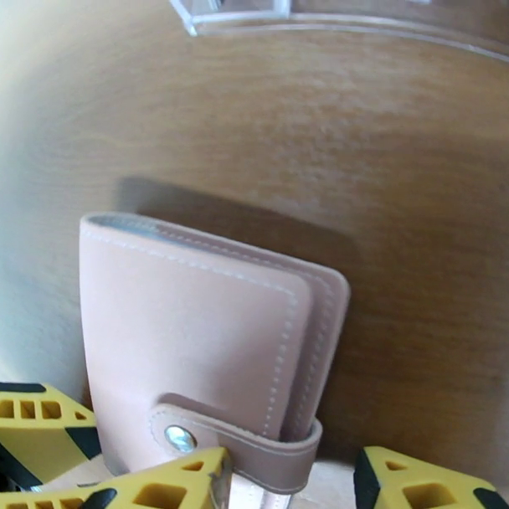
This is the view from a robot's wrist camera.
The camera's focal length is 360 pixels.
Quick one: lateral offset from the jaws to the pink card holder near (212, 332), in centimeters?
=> 2.4 left
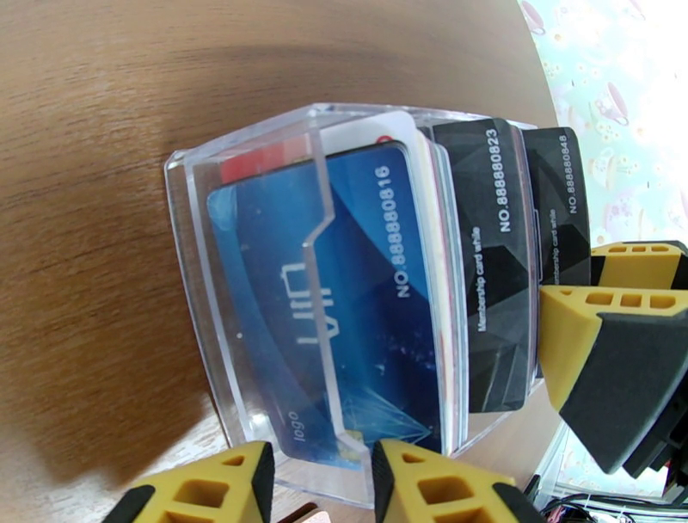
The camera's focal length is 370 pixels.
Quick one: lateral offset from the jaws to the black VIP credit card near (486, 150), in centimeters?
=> 3.8 right
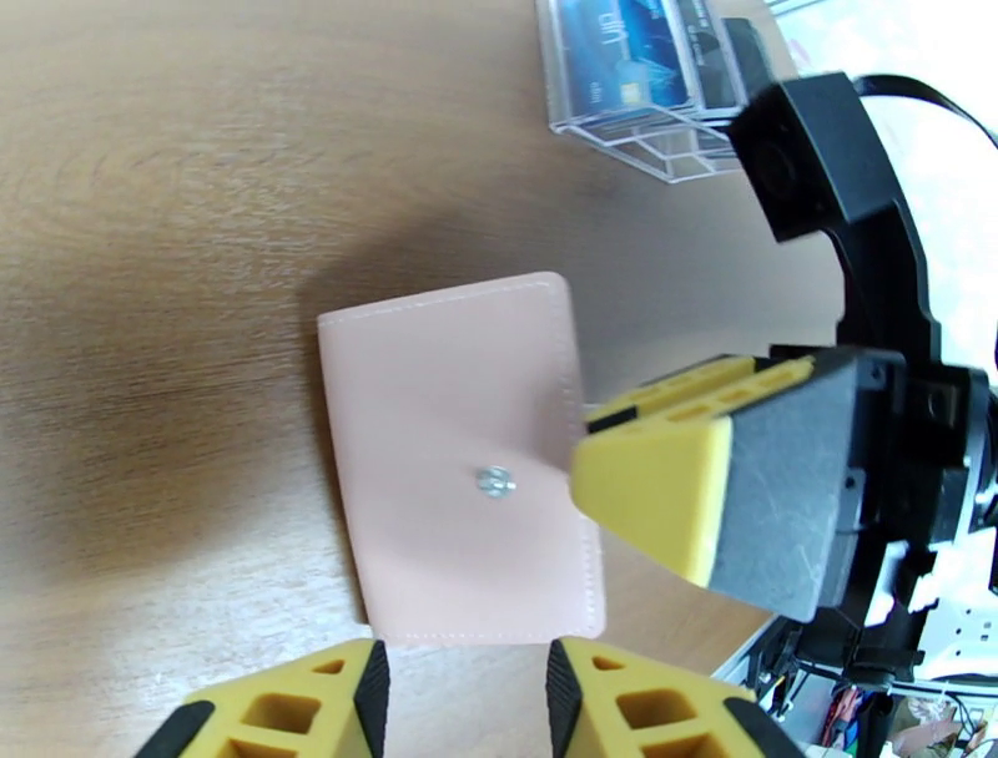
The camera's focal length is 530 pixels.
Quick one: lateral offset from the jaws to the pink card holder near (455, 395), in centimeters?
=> 0.7 left
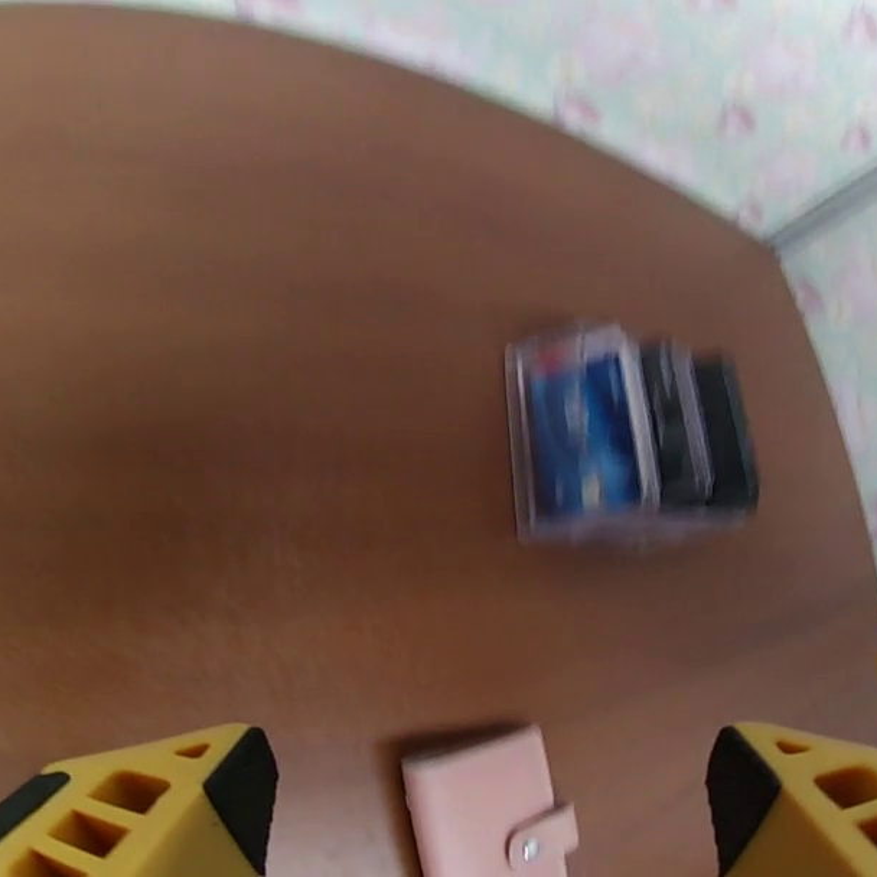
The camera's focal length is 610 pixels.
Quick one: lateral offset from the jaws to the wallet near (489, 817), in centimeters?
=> 0.7 left
